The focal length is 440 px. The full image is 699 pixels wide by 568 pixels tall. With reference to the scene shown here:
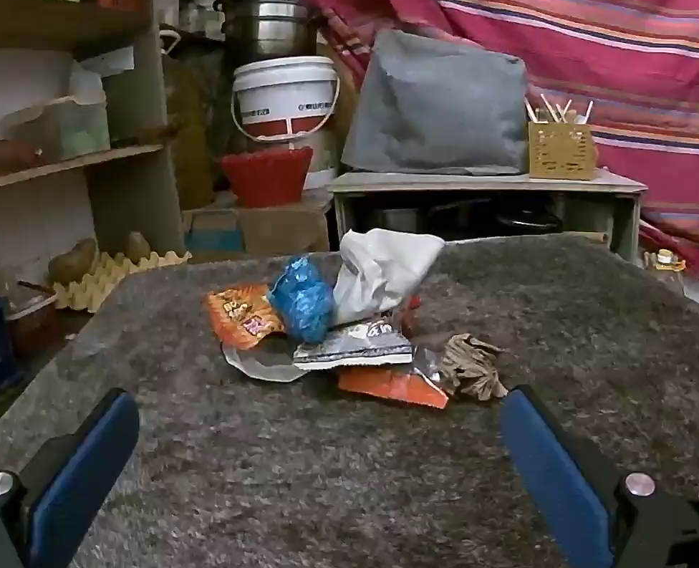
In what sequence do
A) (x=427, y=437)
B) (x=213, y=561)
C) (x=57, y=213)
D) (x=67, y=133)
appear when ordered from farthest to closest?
(x=57, y=213) > (x=67, y=133) > (x=427, y=437) > (x=213, y=561)

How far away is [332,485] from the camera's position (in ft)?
0.820

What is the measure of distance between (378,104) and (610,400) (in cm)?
99.9

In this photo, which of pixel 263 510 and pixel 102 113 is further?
pixel 102 113

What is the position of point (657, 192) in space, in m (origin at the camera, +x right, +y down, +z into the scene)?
(1.049, -0.295, 1.211)

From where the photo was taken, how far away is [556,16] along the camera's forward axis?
42.32 inches

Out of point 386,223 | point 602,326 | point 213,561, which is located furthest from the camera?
point 386,223

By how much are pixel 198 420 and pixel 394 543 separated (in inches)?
7.13

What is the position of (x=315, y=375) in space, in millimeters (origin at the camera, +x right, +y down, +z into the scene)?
(-28, 78, 372)

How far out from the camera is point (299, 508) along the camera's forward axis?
0.233 m

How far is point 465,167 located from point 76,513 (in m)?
1.085

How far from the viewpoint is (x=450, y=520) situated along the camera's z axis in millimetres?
215

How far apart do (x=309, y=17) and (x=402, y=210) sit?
0.633 metres

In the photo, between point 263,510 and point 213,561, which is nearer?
point 213,561

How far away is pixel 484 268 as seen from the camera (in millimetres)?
571

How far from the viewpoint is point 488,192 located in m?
1.074

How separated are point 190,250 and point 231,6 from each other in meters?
0.711

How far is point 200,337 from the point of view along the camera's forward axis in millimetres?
448

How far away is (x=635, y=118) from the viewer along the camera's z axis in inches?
45.06

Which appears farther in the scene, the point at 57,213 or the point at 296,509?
the point at 57,213

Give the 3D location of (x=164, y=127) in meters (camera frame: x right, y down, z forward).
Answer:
(-0.406, -0.347, 0.874)

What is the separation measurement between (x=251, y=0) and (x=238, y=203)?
59.3 centimetres

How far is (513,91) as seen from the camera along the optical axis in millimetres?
941
